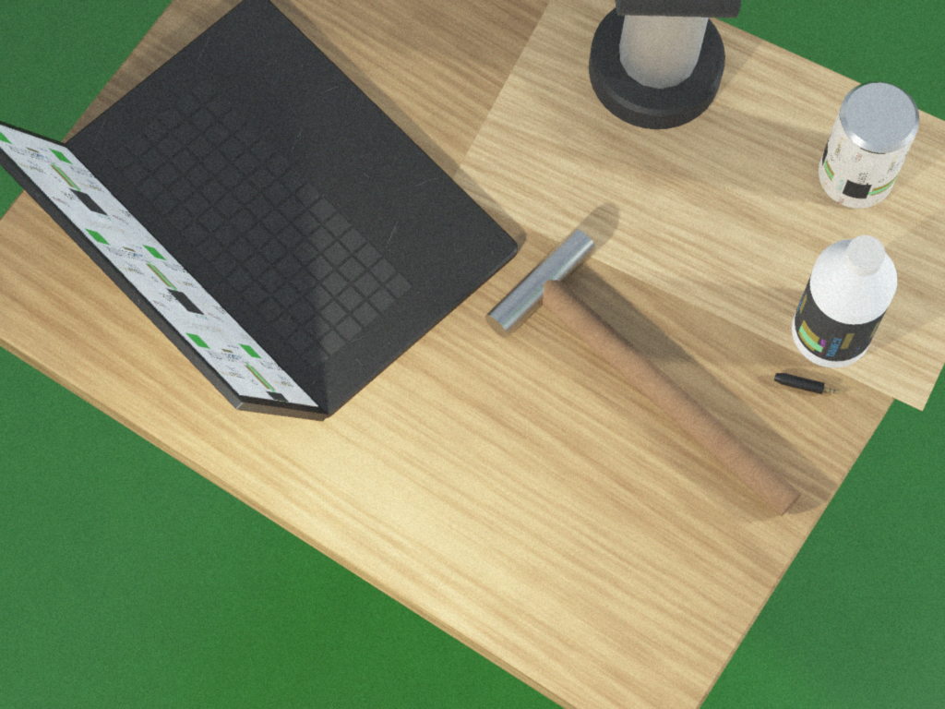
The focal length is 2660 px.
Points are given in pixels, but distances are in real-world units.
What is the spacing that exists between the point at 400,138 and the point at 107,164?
9.91 inches

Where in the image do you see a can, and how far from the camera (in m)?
(868, 144), 2.187 m

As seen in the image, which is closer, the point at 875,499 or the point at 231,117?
the point at 231,117

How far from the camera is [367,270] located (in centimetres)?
225.0

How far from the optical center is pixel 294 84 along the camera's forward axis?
2309mm

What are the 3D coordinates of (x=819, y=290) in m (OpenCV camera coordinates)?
(0.279, -0.052, 2.141)

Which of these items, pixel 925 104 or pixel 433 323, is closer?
pixel 433 323

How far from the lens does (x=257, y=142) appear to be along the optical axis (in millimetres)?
2288

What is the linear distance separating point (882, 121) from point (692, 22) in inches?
6.96

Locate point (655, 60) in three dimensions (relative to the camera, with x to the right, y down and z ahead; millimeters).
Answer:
(155, -249, 2248)

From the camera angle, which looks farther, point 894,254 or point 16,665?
point 16,665

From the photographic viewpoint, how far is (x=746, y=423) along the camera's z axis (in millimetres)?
2226

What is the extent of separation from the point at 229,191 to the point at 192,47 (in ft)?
0.464

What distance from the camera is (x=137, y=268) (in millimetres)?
2099

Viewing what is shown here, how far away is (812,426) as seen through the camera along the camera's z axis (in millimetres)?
2227

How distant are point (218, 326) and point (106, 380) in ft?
0.419

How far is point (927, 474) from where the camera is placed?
3134mm

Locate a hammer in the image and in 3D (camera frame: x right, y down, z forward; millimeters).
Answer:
[633,365], at (134, 9, 2214)

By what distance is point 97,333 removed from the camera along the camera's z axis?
2234mm
